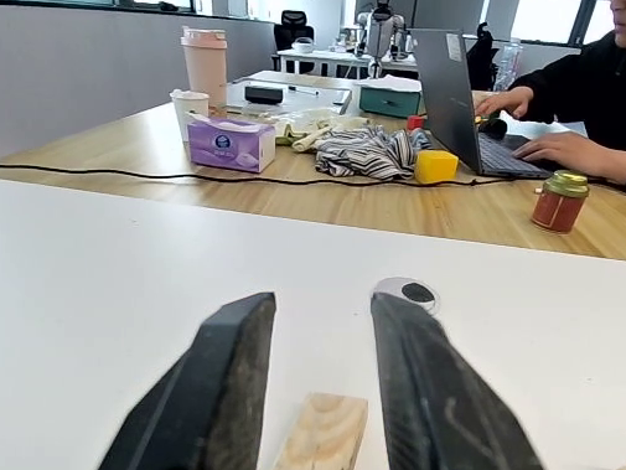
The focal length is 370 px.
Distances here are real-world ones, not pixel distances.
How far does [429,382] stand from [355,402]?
0.508 ft

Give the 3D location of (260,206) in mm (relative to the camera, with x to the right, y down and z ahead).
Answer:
(-67, -36, 486)

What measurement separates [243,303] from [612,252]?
512mm

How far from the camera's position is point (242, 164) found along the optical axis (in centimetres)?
59.2

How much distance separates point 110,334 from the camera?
0.256 metres

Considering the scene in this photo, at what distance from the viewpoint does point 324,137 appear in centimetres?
69.9

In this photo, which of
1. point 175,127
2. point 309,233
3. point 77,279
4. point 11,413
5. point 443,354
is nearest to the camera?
point 443,354

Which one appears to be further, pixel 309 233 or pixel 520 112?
pixel 520 112

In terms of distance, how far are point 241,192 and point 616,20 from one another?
0.776 m

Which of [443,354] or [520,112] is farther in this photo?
[520,112]

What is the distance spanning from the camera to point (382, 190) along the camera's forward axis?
0.562 m

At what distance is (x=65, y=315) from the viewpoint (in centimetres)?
26.9

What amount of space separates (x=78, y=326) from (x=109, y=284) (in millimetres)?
50

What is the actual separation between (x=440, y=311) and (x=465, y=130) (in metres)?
0.491

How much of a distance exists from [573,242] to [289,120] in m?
0.556

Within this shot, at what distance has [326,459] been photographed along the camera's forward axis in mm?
169

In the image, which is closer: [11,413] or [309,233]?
[11,413]

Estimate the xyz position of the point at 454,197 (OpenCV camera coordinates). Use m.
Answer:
(0.206, -0.053, 0.552)

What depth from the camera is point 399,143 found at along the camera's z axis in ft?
2.069

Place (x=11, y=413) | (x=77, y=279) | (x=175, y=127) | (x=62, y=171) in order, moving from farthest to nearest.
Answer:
1. (x=175, y=127)
2. (x=62, y=171)
3. (x=77, y=279)
4. (x=11, y=413)

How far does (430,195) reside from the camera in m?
0.555

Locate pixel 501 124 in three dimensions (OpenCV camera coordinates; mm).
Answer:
(437, -253, 898)

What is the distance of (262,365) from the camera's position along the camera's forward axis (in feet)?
0.271
